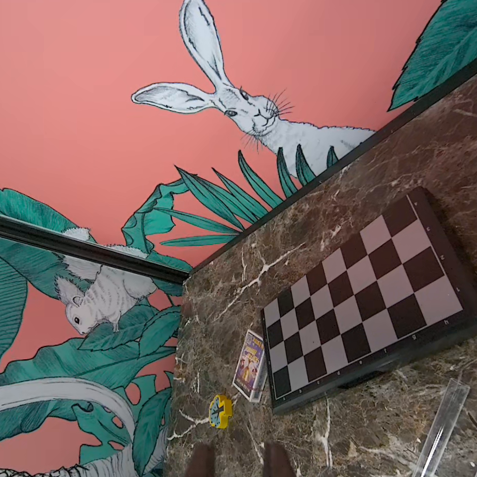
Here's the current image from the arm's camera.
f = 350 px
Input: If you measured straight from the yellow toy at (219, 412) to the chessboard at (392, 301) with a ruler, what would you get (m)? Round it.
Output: About 0.36 m, straight-line.
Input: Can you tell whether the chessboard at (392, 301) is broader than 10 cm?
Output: Yes.
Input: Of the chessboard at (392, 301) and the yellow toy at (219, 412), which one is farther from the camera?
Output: The yellow toy lies farther out.
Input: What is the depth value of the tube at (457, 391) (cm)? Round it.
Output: 30 cm.
